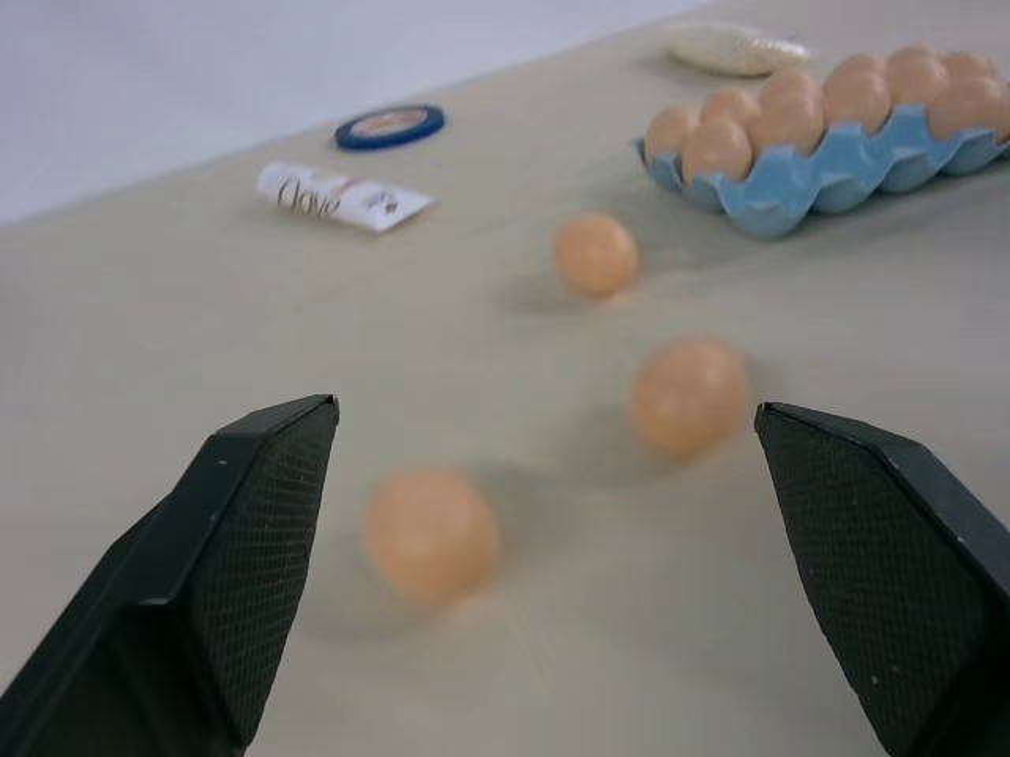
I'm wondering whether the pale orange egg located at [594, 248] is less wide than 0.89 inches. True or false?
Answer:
False.
